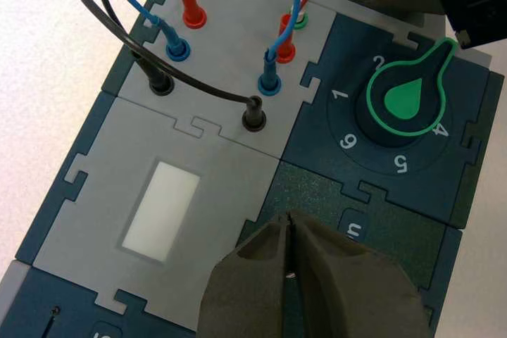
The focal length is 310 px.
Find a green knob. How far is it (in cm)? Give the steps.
Position in the image: (403, 98)
Edge pixels: (405, 61), (434, 127)
Size in the image = √((434 - 405)² + (127 - 61)²) = 72 px
Real size ≈ 3.8 cm
Distance from the camera = focal length · real size / size in the image = 310 · 3.8 / 72 = 16.4 cm
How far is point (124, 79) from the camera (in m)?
0.173
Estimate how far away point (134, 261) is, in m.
0.158
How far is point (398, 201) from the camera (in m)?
0.169
